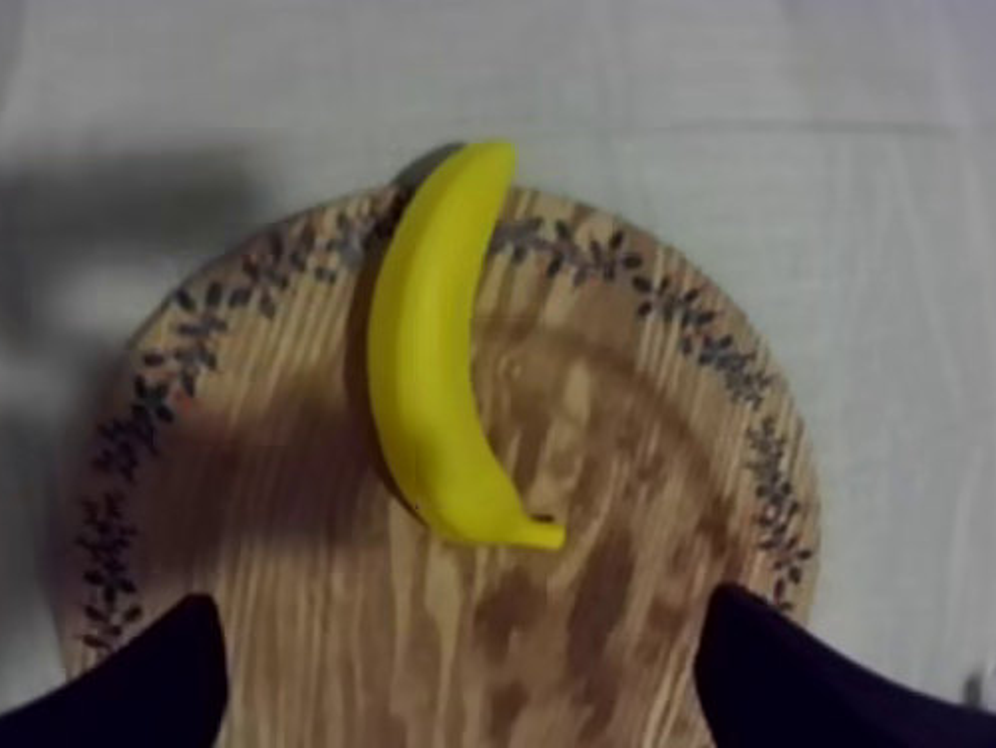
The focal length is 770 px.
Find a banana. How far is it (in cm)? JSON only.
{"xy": [438, 378], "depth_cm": 27.6}
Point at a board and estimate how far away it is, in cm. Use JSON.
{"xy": [613, 617], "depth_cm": 32.9}
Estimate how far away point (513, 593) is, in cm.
32.0
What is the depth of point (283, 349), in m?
0.297
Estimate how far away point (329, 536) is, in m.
0.304
